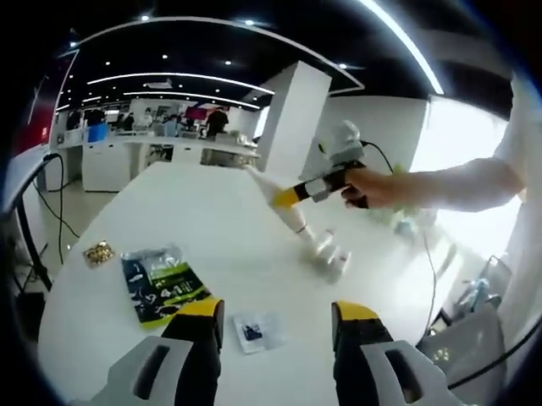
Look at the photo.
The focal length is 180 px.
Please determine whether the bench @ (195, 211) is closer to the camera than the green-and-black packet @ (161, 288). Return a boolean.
false
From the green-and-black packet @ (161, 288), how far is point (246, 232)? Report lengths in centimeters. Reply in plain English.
A straight line from the green-and-black packet @ (161, 288) to point (246, 232) would be 25.3 centimeters long.
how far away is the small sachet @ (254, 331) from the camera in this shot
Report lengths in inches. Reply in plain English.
The depth of the small sachet @ (254, 331) is 7.9 inches.
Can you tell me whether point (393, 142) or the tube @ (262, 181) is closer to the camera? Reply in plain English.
Of point (393, 142) and the tube @ (262, 181), the camera is closer to the tube @ (262, 181).
